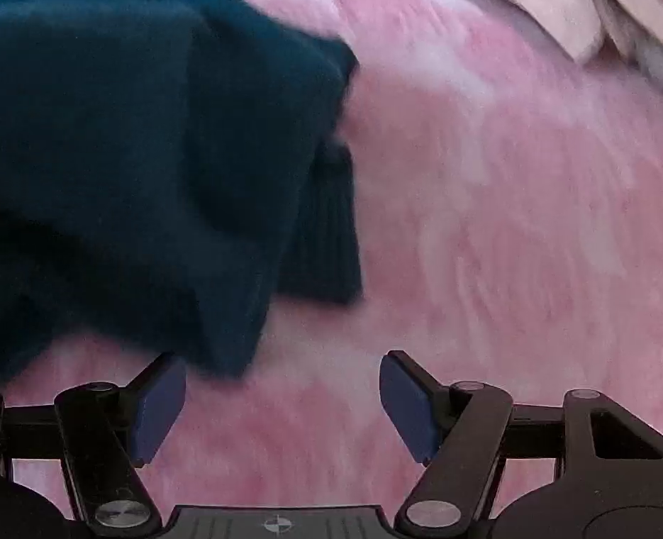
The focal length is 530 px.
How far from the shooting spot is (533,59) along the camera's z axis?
0.450 m

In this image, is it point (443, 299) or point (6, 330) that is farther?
point (443, 299)

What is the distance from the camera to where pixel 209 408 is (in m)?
0.211

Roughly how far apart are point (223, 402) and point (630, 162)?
0.384 metres

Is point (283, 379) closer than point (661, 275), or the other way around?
point (283, 379)

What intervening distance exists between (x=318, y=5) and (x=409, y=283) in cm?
28.2

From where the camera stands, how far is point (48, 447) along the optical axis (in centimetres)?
8.0

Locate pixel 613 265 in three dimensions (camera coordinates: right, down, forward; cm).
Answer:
(19.1, 0.0, 32.2)

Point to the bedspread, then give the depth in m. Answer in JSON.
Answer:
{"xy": [526, 240], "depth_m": 0.314}

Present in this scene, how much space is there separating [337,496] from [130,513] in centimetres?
16.0

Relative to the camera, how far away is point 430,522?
60 millimetres

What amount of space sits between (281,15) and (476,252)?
0.254 metres

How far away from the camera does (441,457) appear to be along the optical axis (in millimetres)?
74

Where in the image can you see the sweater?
(30,140)

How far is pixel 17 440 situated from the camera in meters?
0.078

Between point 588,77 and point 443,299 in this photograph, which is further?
point 588,77

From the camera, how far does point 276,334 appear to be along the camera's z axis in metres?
0.238

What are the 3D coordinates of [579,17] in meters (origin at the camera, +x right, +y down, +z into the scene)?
(0.265, -0.255, 0.463)

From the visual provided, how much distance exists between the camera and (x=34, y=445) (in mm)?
79
